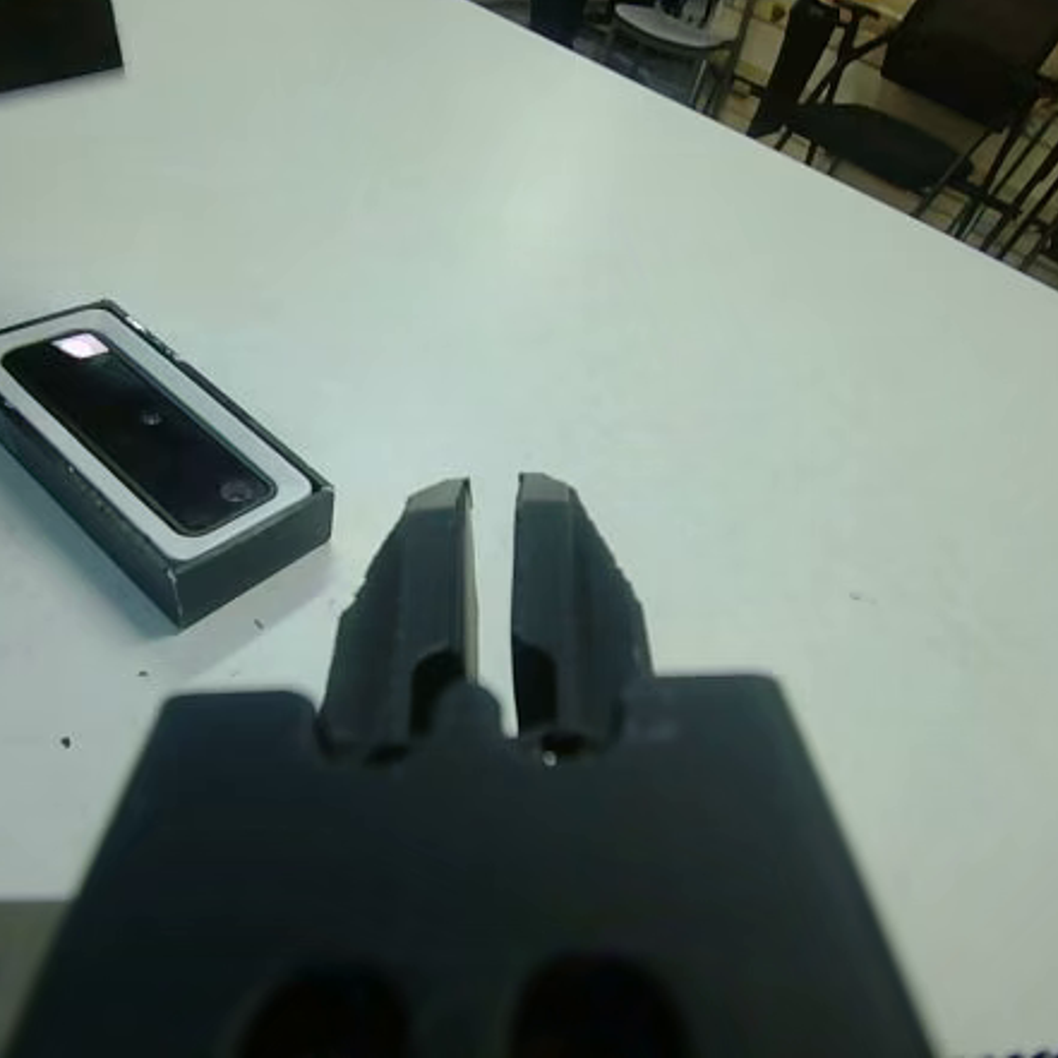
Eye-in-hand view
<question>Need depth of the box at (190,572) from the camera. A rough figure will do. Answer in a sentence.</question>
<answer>It's about 16 cm away.</answer>
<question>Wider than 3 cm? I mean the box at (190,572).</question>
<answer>Yes</answer>
